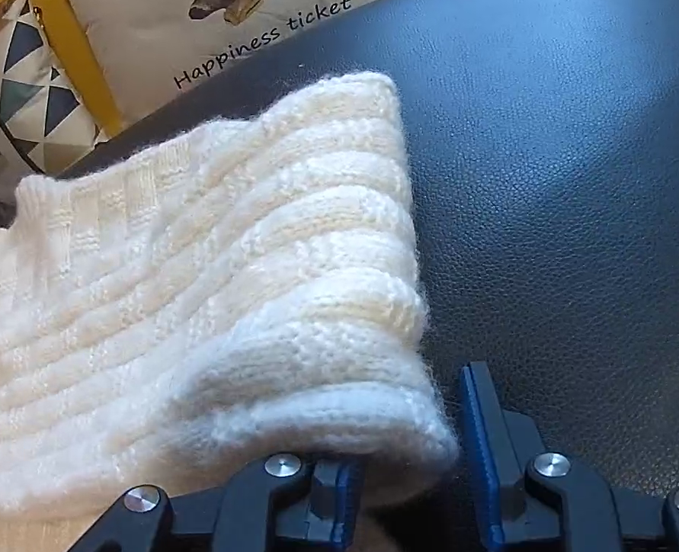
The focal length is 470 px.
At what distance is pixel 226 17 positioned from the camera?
0.563 m

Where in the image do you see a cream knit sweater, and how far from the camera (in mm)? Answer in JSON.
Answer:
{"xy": [183, 266], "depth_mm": 167}

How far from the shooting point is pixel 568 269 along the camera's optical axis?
0.134m

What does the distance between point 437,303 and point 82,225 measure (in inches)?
7.30

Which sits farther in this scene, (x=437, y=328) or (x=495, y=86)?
(x=495, y=86)

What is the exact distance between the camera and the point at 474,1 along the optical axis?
231mm

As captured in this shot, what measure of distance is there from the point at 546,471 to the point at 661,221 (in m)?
0.103

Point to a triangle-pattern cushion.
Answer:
(14, 84)

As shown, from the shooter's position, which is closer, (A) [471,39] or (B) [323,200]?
(B) [323,200]

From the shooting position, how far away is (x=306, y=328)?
101 millimetres

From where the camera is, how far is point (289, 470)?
0.271 ft

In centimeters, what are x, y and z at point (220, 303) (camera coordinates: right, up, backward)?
(-3.5, -0.8, -13.7)

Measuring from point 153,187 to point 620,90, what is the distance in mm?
215

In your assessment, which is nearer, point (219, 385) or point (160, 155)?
point (219, 385)

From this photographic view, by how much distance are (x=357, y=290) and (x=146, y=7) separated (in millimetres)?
638

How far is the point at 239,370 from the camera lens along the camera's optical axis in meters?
0.104

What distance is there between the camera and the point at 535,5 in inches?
8.28

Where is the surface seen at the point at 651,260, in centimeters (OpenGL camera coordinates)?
(9.6, 0.4, -12.3)

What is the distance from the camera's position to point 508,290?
13.9 centimetres
